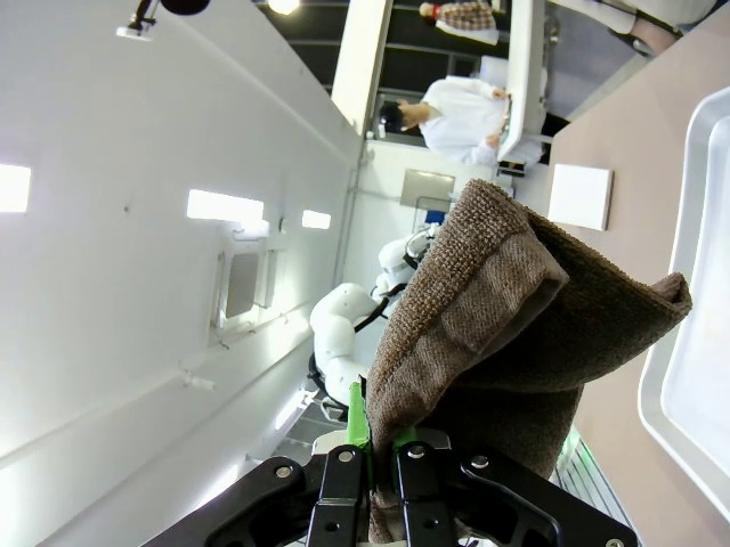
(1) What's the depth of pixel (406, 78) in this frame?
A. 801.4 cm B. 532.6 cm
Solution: B
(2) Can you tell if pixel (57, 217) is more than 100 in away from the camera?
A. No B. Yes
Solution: A
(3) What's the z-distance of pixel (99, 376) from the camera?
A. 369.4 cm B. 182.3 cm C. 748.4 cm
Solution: B
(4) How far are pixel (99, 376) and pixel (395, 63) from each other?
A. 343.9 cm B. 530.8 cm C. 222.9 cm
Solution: B
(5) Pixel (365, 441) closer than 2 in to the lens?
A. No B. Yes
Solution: A
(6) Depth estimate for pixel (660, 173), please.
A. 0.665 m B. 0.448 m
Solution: B
